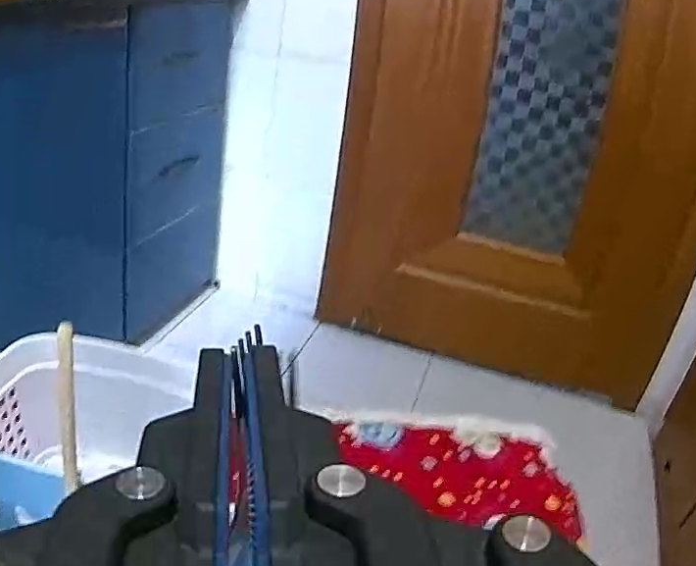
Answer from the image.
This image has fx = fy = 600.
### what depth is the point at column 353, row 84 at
123 centimetres

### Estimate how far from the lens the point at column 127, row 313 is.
120 centimetres

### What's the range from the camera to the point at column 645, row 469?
119 centimetres

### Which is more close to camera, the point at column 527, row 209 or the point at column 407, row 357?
The point at column 527, row 209

